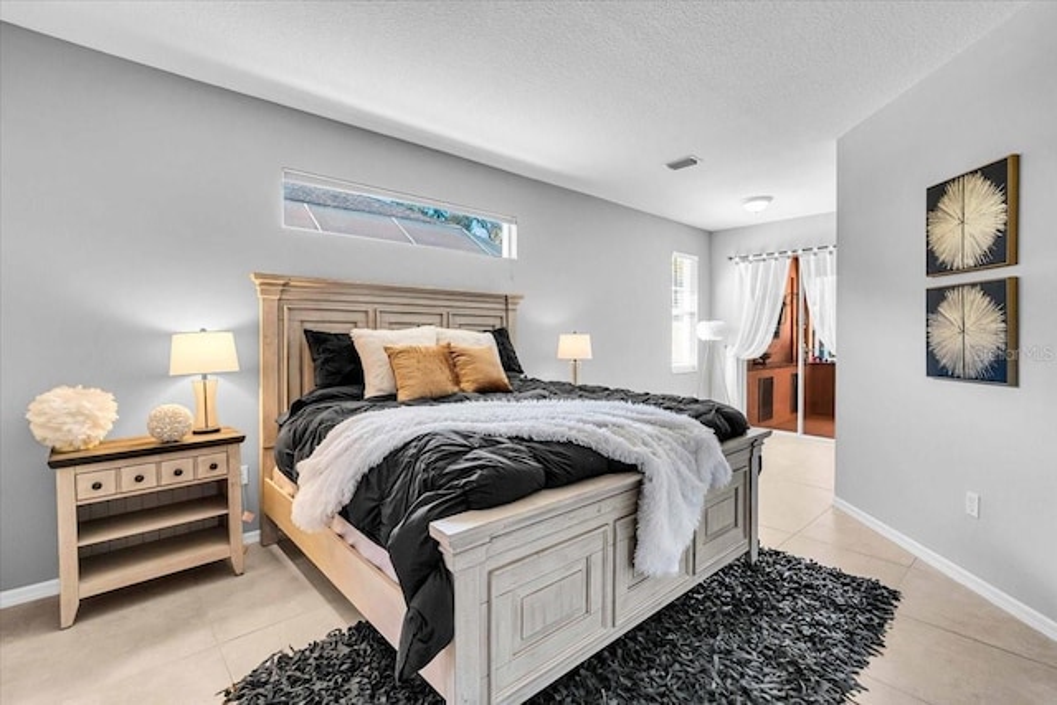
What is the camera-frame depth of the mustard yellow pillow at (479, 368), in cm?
299.7
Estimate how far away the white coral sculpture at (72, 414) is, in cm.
213.9
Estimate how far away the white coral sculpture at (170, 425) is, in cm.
234.6
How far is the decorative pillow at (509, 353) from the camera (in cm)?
367.6
